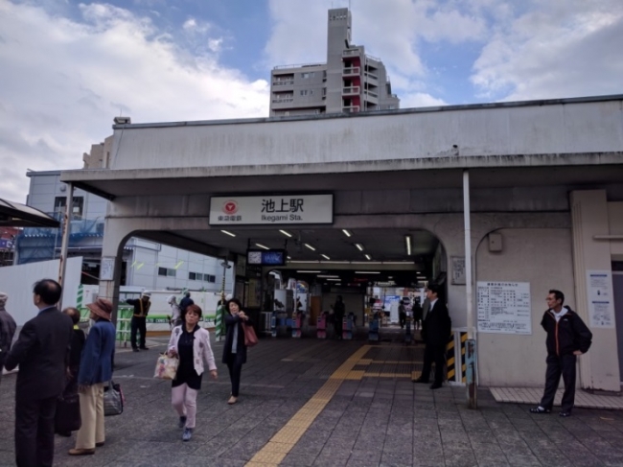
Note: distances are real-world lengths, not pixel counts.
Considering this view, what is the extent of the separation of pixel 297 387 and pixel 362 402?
1.45 metres

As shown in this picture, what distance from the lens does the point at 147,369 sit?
31.9 ft

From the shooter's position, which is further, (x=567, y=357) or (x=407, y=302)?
(x=407, y=302)

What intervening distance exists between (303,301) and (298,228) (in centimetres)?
2779

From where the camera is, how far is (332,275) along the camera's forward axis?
2512 centimetres

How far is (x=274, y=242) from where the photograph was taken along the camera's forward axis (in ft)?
48.1

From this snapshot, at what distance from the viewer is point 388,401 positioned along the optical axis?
7180 mm

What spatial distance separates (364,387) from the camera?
8.22m

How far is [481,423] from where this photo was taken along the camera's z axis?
6.02 m

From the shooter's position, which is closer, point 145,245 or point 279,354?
point 279,354

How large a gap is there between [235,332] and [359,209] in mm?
3660

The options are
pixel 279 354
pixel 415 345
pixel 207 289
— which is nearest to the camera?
pixel 279 354

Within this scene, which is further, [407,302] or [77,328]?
[407,302]

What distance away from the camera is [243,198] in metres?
9.62

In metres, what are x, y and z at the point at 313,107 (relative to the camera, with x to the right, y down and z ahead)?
(0.35, -18.12, 68.19)

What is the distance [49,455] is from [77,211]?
1499 inches

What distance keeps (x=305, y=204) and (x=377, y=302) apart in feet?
117

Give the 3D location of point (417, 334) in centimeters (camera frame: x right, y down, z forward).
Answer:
(498, 473, 2222)

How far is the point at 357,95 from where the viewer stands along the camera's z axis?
203 feet

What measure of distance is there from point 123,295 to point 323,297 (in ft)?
35.6

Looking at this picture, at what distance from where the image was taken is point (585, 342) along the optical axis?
20.9 ft

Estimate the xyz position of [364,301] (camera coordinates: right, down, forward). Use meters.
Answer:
(3.22, 4.12, 28.64)

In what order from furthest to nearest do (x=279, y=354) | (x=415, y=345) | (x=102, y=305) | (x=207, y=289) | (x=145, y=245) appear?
(x=207, y=289), (x=145, y=245), (x=415, y=345), (x=279, y=354), (x=102, y=305)
